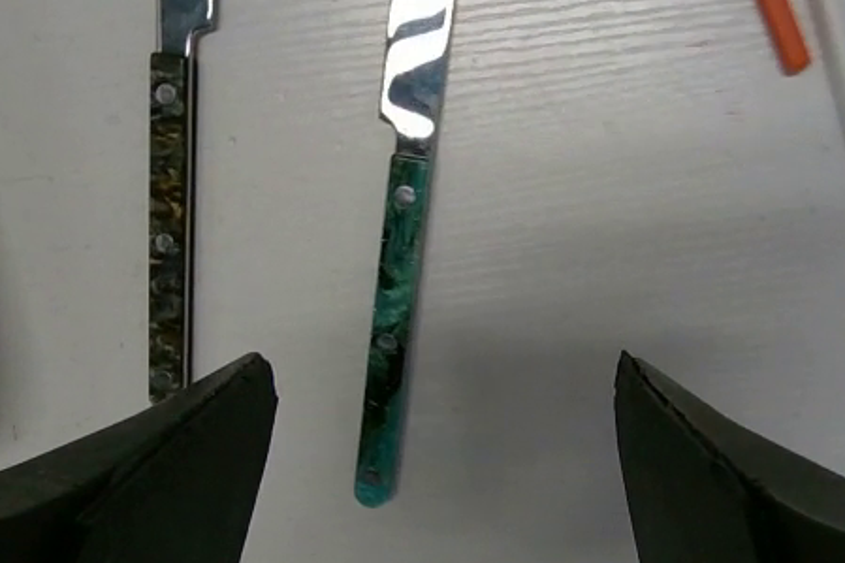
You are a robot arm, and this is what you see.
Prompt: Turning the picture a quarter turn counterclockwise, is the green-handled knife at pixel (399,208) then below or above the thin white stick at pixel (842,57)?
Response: Below.

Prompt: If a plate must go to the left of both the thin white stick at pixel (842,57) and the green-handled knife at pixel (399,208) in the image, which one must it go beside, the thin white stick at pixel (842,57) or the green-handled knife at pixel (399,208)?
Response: The green-handled knife.

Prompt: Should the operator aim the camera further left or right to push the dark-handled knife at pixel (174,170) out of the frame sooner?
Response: Right.

